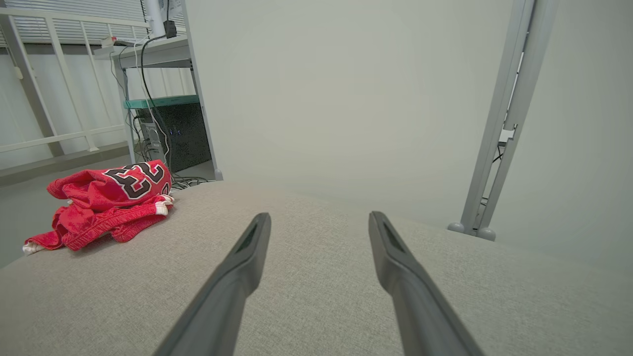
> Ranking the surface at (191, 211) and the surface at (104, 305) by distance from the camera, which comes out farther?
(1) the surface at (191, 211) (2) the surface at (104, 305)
1
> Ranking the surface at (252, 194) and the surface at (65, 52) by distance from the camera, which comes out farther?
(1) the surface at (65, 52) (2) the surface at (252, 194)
1
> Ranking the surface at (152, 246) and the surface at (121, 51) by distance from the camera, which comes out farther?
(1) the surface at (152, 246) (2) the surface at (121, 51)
2
